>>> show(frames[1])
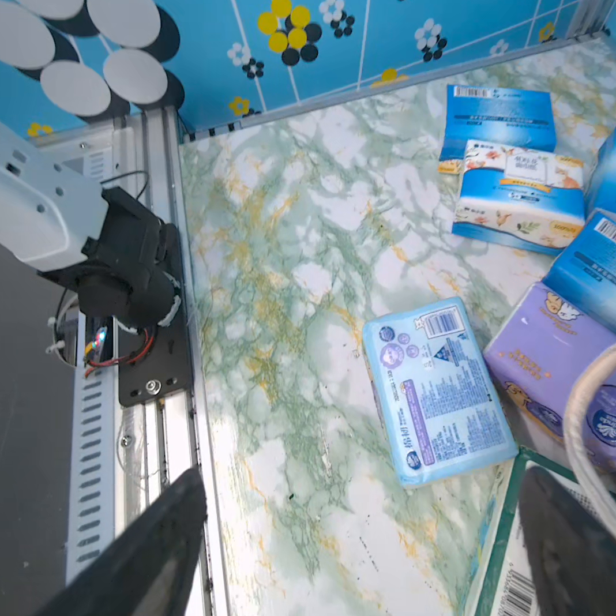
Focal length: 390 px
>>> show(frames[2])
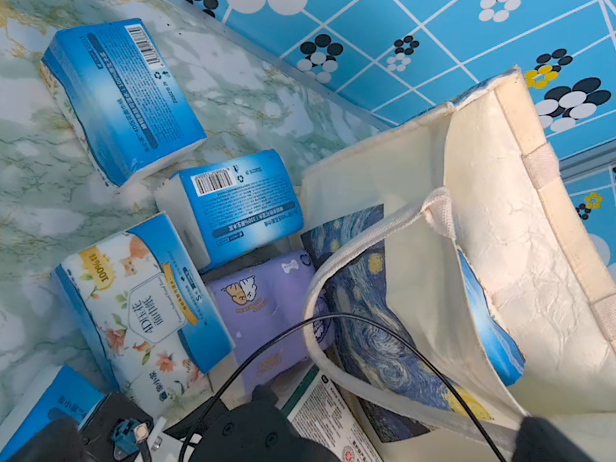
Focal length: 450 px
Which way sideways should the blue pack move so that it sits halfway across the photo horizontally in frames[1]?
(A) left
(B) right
(A)

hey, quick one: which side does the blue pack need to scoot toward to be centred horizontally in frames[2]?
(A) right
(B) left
(A)

